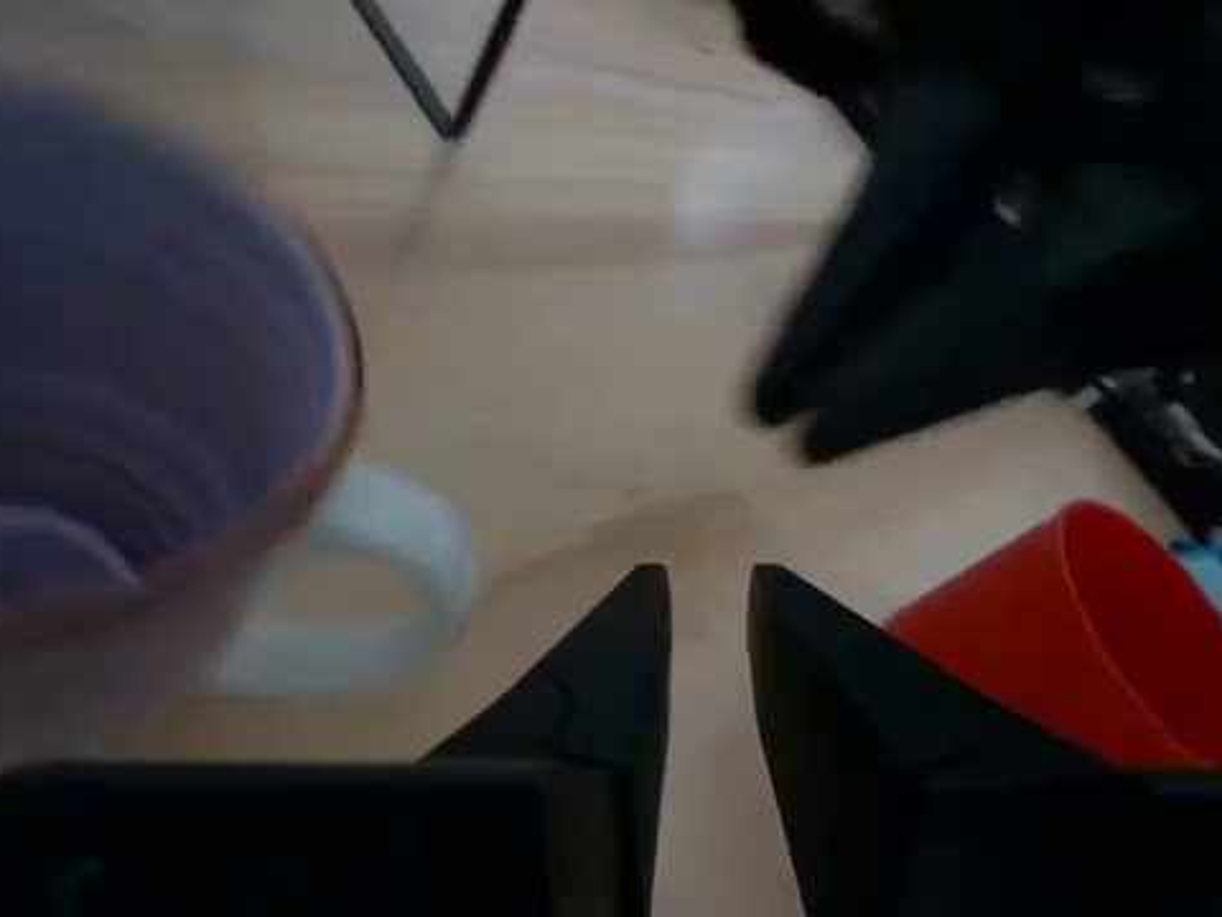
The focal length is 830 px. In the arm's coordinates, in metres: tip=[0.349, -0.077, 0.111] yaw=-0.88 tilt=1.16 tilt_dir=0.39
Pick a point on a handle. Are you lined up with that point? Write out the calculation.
Handle: pixel (393, 508)
Spot straight below the gripper: (384, 841)
Error right in the image ~ -0.034 m
Error up in the image ~ 0.029 m
Image right, in the arm's axes = (cos(yaw), sin(yaw)) = (cos(-0.88), sin(-0.88)) = (0.637, -0.771)
Image up, in the arm's axes = (-sin(yaw), cos(yaw)) = (0.771, 0.637)
Move = error right * image right + error up * image up = -0.034 * (0.637, -0.771) + 0.029 * (0.771, 0.637) = (0.001, 0.045) m
Target = tip + move = (0.349, -0.077) + (0.001, 0.045) = (0.350, -0.032) m
Distance to move = sqrt(0.001**2 + 0.045**2) = 0.045 m
Lined up (within 0.02 m)? 0.045 >= 0.02, so no
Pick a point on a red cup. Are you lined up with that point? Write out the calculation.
Red cup: pixel (1078, 627)
Spot straight below the gripper: (384, 841)
Error right in the image ~ 0.137 m
Error up in the image ~ 0.049 m
Image right, in the arm's axes = (cos(yaw), sin(yaw)) = (cos(-0.88), sin(-0.88)) = (0.637, -0.771)
Image up, in the arm's axes = (-sin(yaw), cos(yaw)) = (0.771, 0.637)
Move = error right * image right + error up * image up = 0.137 * (0.637, -0.771) + 0.049 * (0.771, 0.637) = (0.125, -0.074) m
Target = tip + move = (0.349, -0.077) + (0.125, -0.074) = (0.474, -0.151) m
Distance to move = sqrt(0.125**2 + (-0.074)**2) = 0.145 m
Lined up (within 0.02 m)? 0.145 >= 0.02, so no
